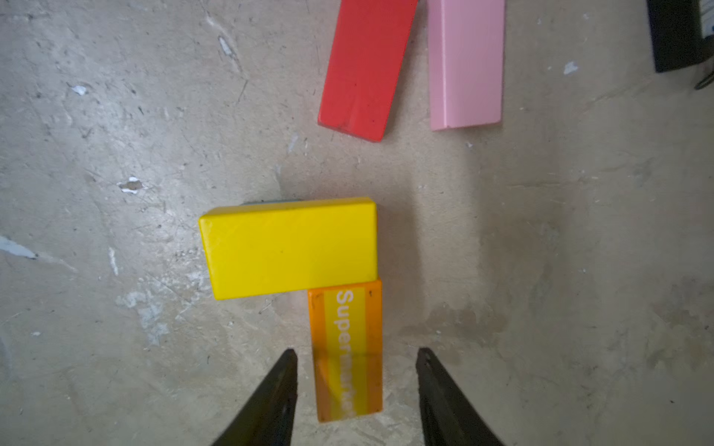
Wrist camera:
Suppose the gripper picks items starting from the bottom of the frame and working up. Which of the yellow block located at (288, 247) or the orange block located at (344, 320) does it pick first?
[A] the orange block [B] the yellow block
A
In pixel coordinates where y counts downward from the top row, which of the yellow block located at (288, 247) or the orange block located at (344, 320) has the larger y value?
[A] the yellow block [B] the orange block
B
